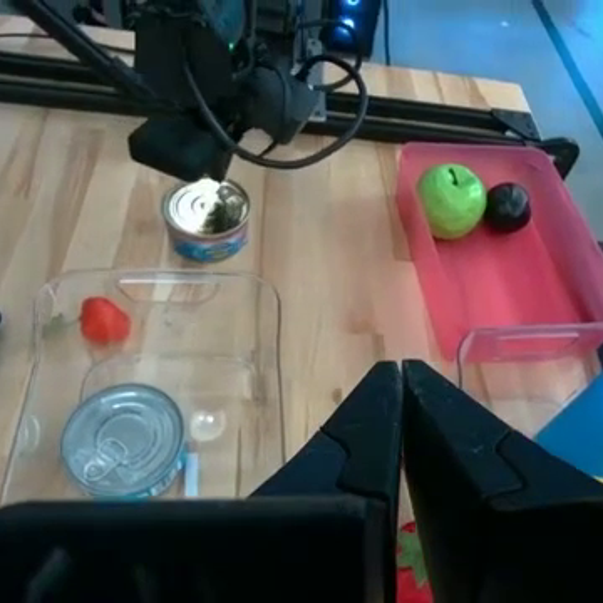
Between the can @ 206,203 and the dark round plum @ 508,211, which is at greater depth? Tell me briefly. The dark round plum.
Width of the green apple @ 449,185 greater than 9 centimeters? nope
